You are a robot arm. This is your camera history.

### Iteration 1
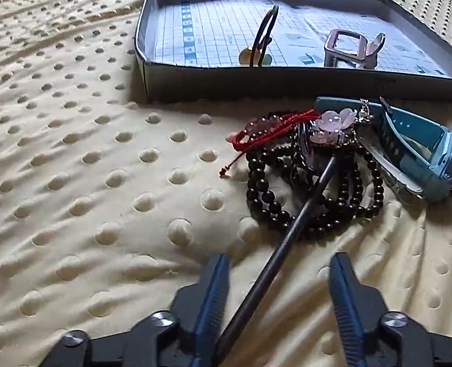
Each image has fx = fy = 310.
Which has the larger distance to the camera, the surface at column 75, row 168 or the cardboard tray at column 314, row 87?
the cardboard tray at column 314, row 87

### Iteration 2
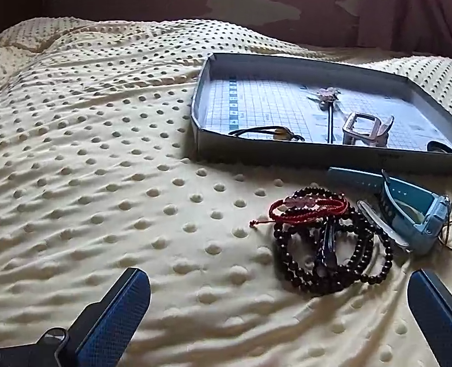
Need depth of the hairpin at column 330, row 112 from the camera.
roughly 36.7cm

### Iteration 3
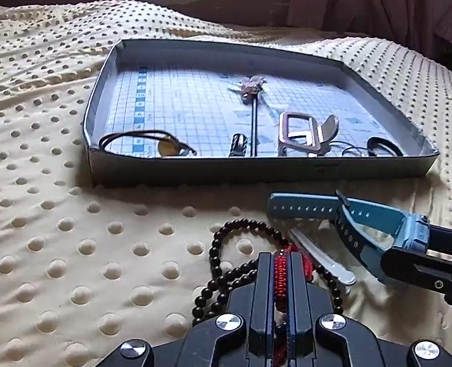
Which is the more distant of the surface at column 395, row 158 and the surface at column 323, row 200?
the surface at column 395, row 158
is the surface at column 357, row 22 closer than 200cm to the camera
yes
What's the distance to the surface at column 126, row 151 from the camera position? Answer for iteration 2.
roughly 25.9cm
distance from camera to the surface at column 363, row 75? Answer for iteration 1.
roughly 20.2cm
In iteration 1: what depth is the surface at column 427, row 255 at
roughly 13.3cm
